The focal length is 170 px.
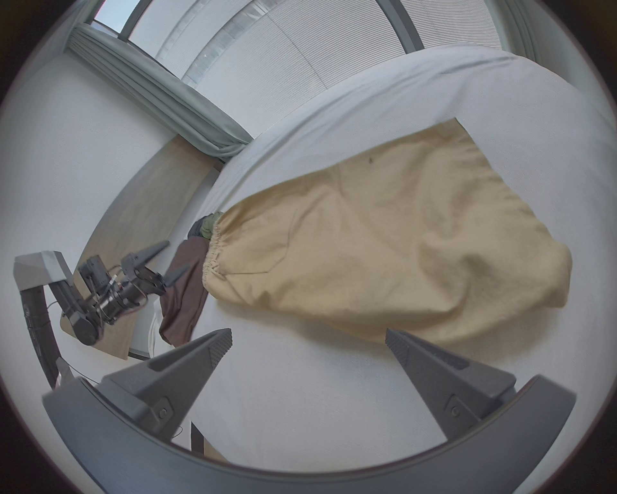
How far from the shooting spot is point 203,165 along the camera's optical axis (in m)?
1.064

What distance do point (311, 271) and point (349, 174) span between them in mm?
155

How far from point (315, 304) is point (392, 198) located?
142mm

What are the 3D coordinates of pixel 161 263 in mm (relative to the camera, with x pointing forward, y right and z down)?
(749, -823, 92)

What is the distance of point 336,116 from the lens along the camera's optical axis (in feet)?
1.314

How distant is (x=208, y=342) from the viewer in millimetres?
69

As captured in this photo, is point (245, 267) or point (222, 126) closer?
point (245, 267)

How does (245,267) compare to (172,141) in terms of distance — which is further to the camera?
(172,141)

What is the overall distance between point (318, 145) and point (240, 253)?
30.6cm

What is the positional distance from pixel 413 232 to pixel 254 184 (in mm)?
479

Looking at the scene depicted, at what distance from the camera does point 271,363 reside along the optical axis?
176 mm

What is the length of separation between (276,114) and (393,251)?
4.326ft

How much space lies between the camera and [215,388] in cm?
20.2

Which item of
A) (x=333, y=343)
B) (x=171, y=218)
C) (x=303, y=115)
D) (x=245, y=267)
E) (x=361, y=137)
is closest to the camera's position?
(x=333, y=343)

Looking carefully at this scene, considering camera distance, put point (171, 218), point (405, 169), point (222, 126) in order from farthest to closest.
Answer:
point (222, 126), point (171, 218), point (405, 169)

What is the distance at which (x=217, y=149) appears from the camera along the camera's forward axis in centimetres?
103.7

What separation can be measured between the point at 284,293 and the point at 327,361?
7.9 centimetres

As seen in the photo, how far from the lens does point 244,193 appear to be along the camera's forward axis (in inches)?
20.19

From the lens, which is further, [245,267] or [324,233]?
[245,267]

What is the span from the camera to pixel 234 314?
26.4 cm

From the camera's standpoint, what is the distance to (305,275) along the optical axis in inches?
6.29

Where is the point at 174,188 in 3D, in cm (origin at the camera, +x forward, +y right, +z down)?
(86.5, -86.9, -38.1)

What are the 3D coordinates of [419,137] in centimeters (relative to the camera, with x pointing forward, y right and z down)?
(17.0, 14.8, -14.5)
